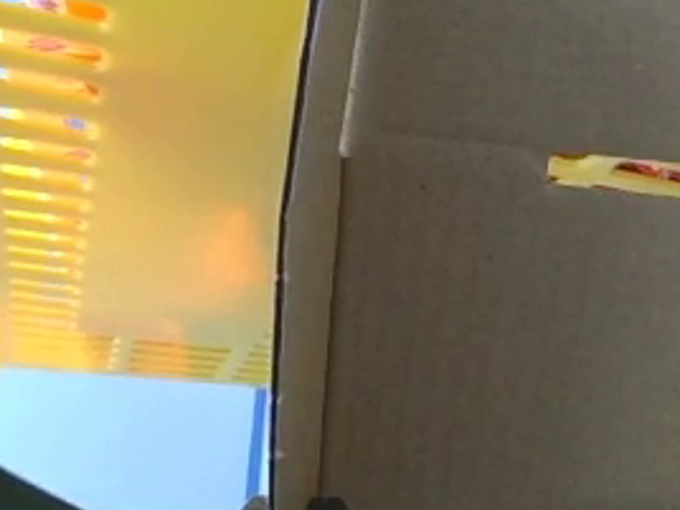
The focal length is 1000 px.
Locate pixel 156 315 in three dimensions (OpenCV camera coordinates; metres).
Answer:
(-0.071, 0.024, 0.386)

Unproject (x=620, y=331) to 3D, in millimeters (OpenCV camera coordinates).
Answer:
(40, 11, 142)

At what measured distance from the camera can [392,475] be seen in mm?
148

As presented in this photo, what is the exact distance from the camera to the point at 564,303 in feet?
0.465

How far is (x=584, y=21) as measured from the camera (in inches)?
5.25

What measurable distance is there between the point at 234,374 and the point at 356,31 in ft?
1.150

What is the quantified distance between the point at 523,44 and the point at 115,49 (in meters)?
0.106

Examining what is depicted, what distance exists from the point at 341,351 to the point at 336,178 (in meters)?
0.025

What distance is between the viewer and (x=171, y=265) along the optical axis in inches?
13.07

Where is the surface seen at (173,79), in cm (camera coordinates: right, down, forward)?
(-3.6, -3.7, 22.2)

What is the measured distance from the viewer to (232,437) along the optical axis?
2.827ft

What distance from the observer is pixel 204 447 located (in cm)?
85.3

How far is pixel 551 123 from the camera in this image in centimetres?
13.7

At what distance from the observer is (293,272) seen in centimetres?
12.6

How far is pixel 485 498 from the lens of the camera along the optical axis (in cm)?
14.9

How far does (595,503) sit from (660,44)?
0.217 feet

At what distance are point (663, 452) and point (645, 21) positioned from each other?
6.1 cm
